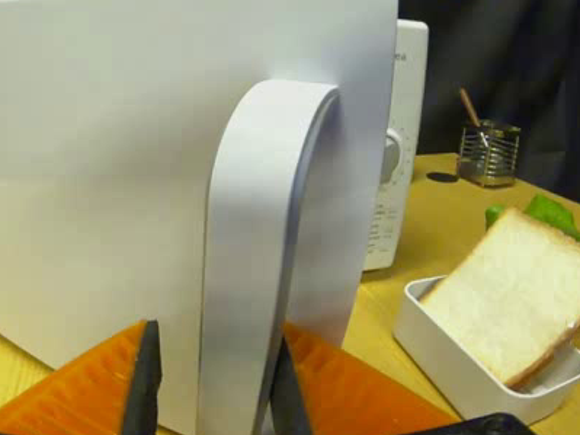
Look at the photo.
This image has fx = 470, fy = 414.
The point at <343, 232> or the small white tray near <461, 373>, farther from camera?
The small white tray near <461, 373> sits farther back.
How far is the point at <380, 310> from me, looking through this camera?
The point at <380, 310> sits about 370 millimetres away.
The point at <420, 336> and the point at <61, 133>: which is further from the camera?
It would be the point at <420, 336>.
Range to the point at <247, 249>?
That's 110 millimetres.
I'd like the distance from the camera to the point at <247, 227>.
About 108 millimetres.
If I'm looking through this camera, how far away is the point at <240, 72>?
The depth is 120 millimetres.
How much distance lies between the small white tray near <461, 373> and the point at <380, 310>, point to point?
Just about 127 millimetres.
